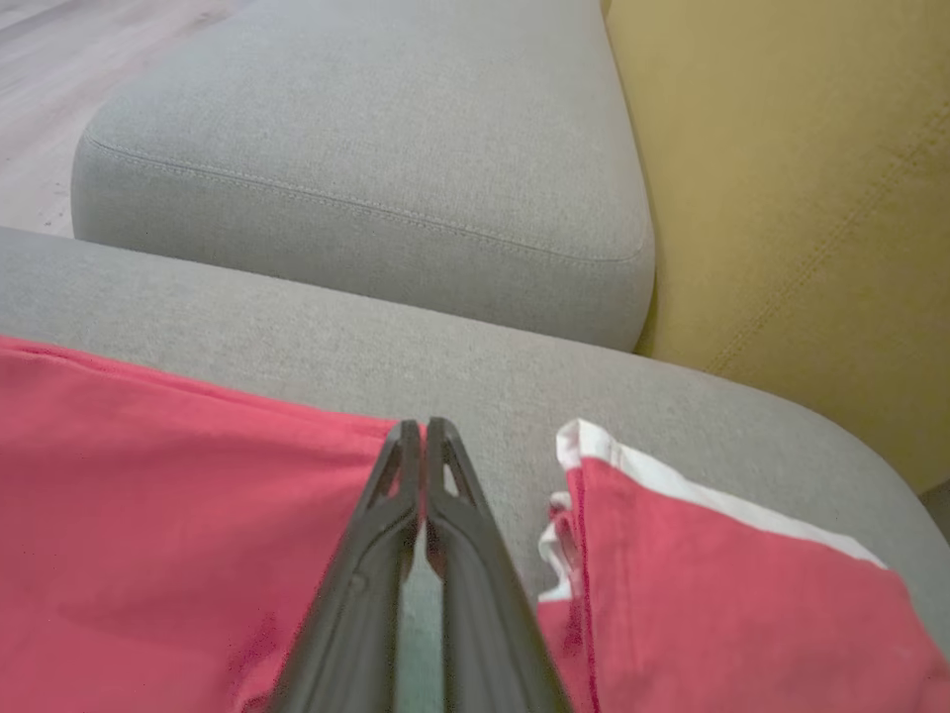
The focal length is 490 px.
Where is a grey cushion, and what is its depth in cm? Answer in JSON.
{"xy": [373, 147], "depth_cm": 45.1}
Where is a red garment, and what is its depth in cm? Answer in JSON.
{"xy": [725, 610], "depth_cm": 15.2}
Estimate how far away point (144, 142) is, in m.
0.433
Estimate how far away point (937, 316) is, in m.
0.304
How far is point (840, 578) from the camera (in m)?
0.172
